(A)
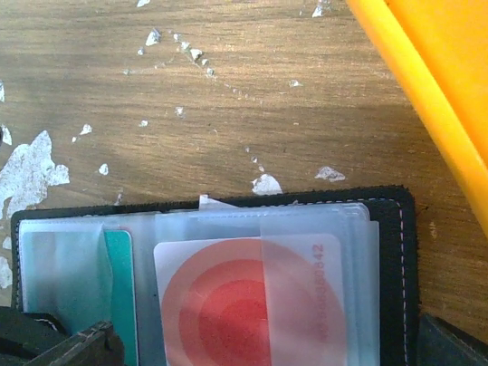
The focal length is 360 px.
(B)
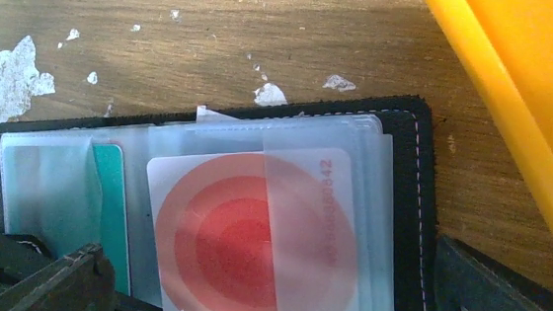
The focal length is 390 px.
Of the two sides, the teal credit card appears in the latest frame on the left.
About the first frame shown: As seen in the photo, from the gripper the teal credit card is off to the left.
